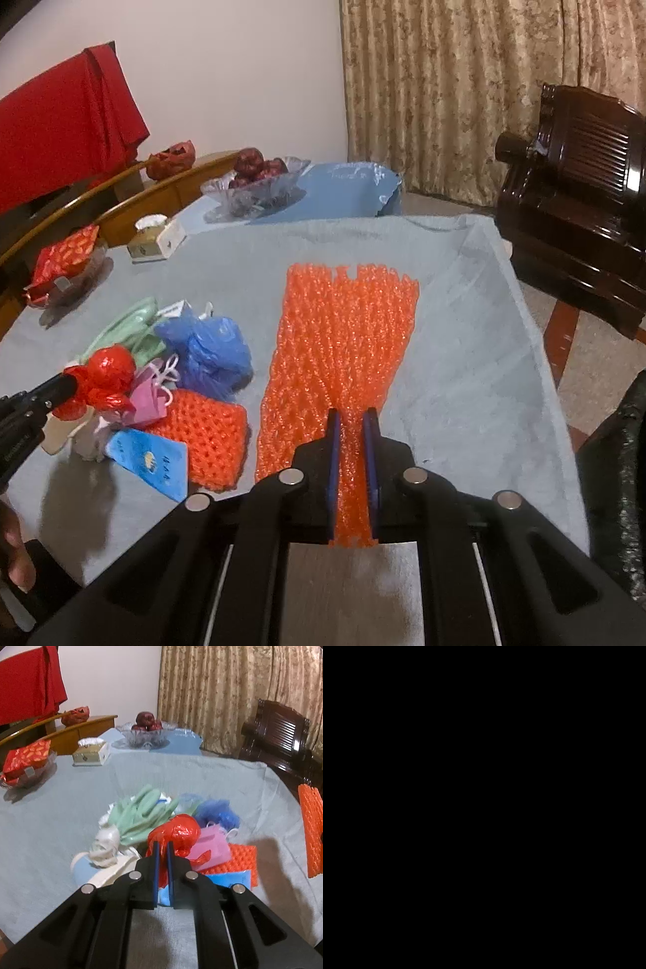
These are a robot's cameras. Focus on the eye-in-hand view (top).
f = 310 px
[INFO] farther of the surface at (x=292, y=89) and the dark wooden armchair at (x=594, y=198): The surface at (x=292, y=89)
[INFO] distance from the dark wooden armchair at (x=594, y=198) to the red plastic bag at (x=107, y=370): 1878mm
[INFO] closer one (the red plastic bag at (x=107, y=370), the surface at (x=216, y=243)): The red plastic bag at (x=107, y=370)
